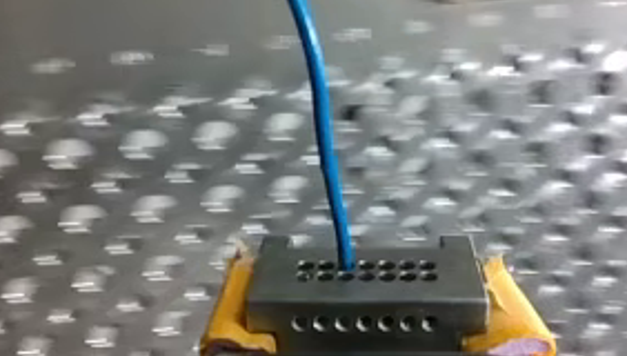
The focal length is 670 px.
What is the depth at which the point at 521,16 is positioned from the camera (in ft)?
0.637

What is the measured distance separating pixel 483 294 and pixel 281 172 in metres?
0.101

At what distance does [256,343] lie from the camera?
11.2cm

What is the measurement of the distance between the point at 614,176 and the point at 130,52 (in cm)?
15.7

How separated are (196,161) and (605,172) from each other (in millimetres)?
133

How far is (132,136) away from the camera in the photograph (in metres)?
0.192

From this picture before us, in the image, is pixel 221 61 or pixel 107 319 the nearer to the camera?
pixel 221 61

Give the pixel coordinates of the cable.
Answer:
(325,125)

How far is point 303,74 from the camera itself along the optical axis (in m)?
0.192

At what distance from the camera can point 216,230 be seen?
0.676 ft

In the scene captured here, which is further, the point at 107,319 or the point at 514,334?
the point at 107,319

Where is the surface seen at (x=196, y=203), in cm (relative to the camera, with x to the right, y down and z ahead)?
(-3.5, 0.8, 20.2)

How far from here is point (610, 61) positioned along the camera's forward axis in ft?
0.668

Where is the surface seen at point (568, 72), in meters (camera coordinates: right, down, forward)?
(0.078, -0.033, 0.203)

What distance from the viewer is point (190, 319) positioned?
21.6 cm

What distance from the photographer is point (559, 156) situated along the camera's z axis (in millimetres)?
213

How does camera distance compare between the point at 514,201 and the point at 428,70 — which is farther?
the point at 514,201
